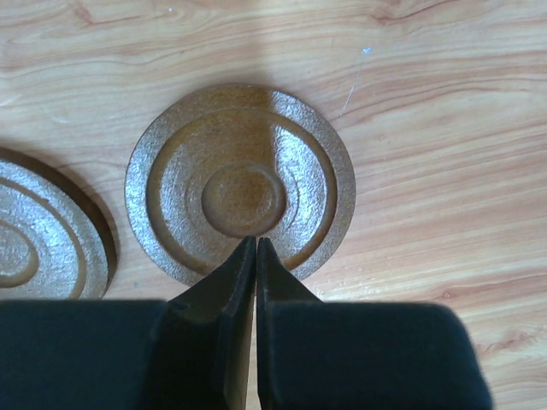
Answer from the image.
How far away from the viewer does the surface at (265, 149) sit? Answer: 0.151 m
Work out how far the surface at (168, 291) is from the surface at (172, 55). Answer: 0.125 m
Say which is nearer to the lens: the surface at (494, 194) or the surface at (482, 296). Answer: The surface at (494, 194)
